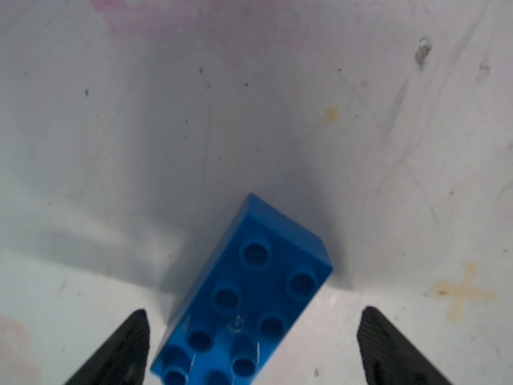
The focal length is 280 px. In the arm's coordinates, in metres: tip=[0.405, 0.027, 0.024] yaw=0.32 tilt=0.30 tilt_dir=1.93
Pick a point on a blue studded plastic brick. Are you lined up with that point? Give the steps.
Blue studded plastic brick: pixel (244, 301)
Spot straight below the gripper: (254, 312)
Gap right in the image: about -0.004 m
Gap up in the image: about 0.008 m
Image right, in the arm's axes = (cos(yaw), sin(yaw)) = (cos(0.32), sin(0.32)) = (0.949, 0.315)
Image up, in the arm's axes = (-sin(yaw), cos(yaw)) = (-0.315, 0.949)
Move = gap right * image right + gap up * image up = -0.004 * (0.949, 0.315) + 0.008 * (-0.315, 0.949) = (-0.006, 0.006) m
New position = tip + move = (0.405, 0.027) + (-0.006, 0.006) = (0.399, 0.033) m
Distance to move = sqrt((-0.006)^2 + 0.006^2) = 0.008 m
Lined up (within 0.02 m)? 0.008 < 0.02, so yes
